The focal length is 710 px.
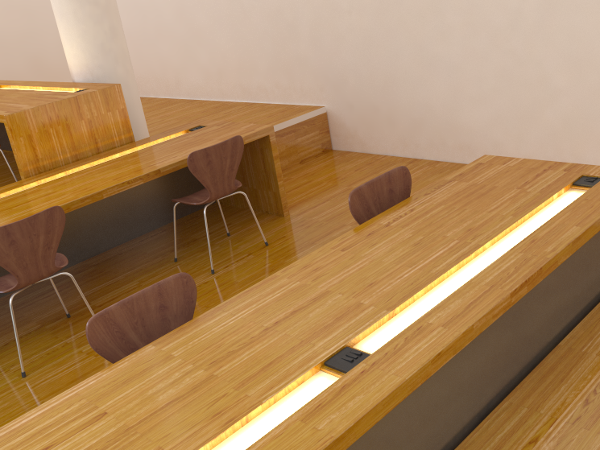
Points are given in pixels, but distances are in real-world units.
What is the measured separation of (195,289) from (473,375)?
3.05 ft

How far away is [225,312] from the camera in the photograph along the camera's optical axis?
2.21 metres

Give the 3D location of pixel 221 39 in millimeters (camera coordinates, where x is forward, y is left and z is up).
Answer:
(6505, 711, 1690)

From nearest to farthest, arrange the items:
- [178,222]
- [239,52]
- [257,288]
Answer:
[257,288]
[178,222]
[239,52]

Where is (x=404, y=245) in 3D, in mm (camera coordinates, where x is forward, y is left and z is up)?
(2442, -360, -72)

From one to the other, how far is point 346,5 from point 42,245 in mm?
3083

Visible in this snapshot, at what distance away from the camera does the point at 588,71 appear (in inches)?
164

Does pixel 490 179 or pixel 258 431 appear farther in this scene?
pixel 490 179

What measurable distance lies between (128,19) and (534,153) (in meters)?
4.68

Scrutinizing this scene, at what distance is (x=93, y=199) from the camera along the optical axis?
3.71 m

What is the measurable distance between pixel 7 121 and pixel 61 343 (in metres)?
1.39

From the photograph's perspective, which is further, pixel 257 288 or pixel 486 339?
pixel 257 288

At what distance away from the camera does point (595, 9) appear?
4.01 metres

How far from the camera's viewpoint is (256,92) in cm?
643

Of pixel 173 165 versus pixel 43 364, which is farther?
pixel 173 165

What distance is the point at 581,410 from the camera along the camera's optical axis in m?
1.97

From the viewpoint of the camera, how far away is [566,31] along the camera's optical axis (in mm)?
4180

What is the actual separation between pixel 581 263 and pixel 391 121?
320cm

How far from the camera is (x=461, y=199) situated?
2.76m

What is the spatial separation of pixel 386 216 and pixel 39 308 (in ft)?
7.21

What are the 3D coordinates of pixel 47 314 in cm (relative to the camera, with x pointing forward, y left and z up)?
(388, 134, -47)

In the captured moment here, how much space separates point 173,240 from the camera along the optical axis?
461cm

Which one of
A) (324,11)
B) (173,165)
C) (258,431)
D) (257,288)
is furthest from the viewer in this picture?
(324,11)
